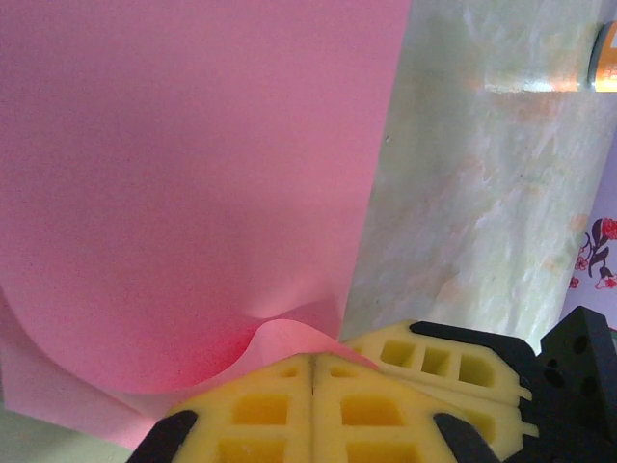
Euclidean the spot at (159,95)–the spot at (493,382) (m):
0.116
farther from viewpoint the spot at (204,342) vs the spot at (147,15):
spot at (204,342)
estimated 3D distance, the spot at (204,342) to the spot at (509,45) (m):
0.195
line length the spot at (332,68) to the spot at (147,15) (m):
0.052
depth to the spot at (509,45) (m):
0.185
